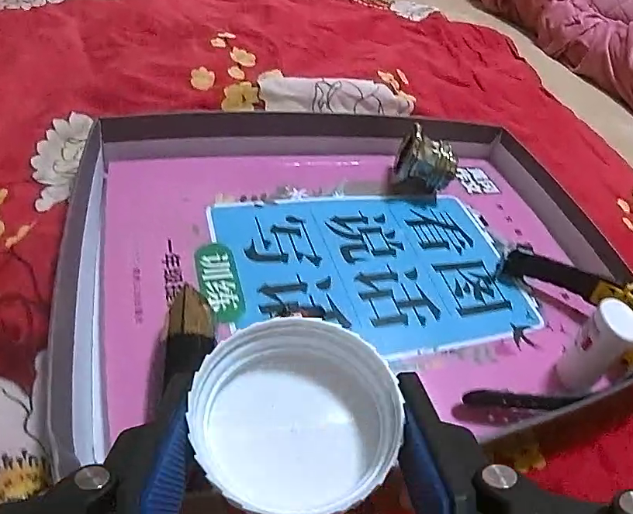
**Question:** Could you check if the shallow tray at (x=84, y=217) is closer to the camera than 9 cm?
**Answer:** nope

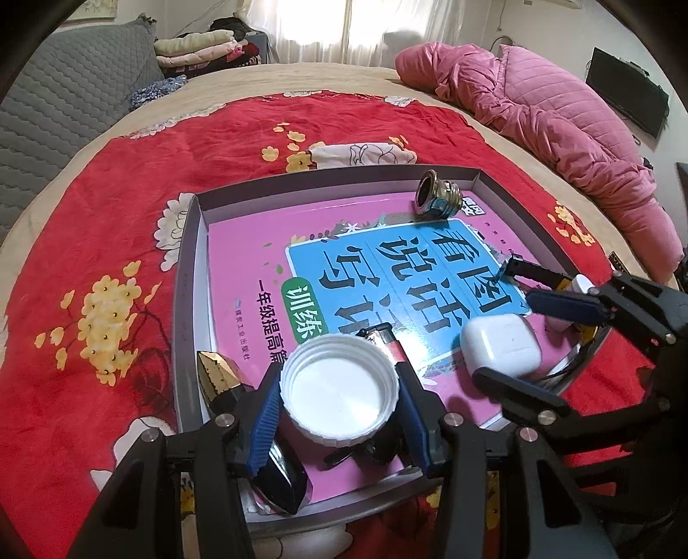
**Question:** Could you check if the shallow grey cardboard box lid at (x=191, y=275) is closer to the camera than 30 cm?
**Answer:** yep

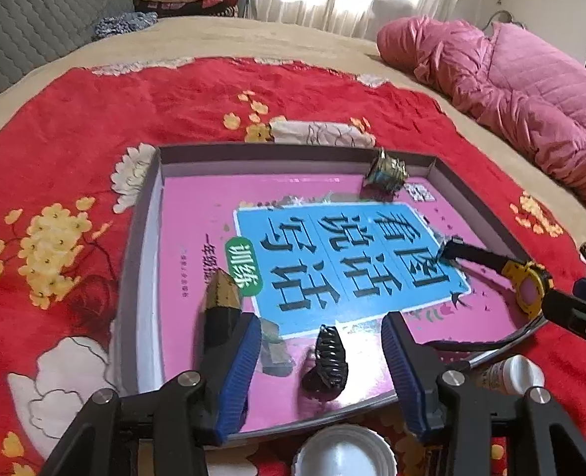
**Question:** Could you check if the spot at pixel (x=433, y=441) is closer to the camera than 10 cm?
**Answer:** yep

